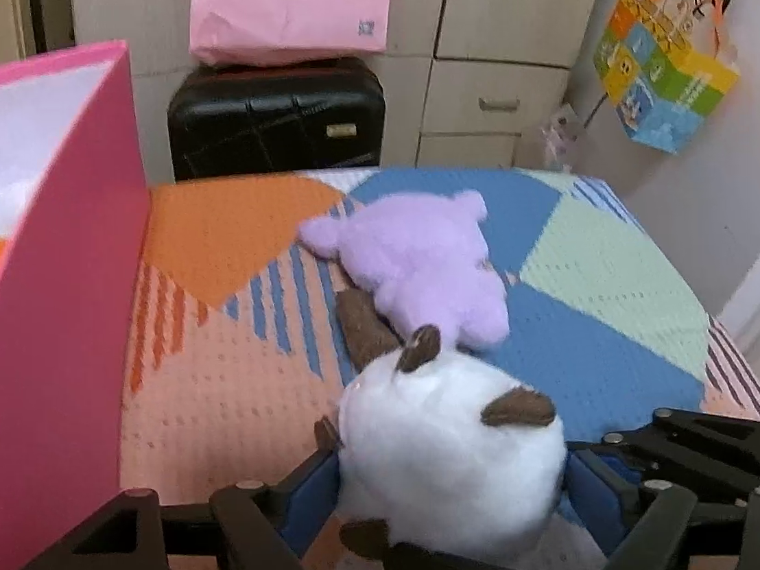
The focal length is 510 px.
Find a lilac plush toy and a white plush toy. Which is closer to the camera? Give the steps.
Lilac plush toy: at (418, 250), depth ≈ 23.9 cm
White plush toy: at (452, 454), depth ≈ 13.4 cm
Compare the depths: 13.4 < 23.9
Closer to the camera: white plush toy
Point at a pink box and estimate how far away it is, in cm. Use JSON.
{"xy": [29, 448], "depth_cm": 9.8}
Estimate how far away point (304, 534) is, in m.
0.113
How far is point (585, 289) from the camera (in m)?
0.297
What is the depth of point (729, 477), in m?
0.141
